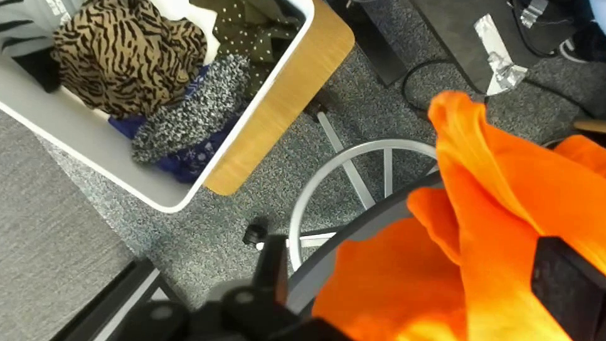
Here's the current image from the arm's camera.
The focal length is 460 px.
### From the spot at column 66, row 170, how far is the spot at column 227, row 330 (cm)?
143.0 cm

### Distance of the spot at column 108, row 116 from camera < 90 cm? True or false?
true

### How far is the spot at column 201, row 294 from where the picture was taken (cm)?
144.5 cm

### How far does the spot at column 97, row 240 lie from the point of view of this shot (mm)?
1408 mm

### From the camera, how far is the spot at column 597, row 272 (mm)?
125 mm

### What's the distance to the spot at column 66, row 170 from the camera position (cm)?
137.4 cm

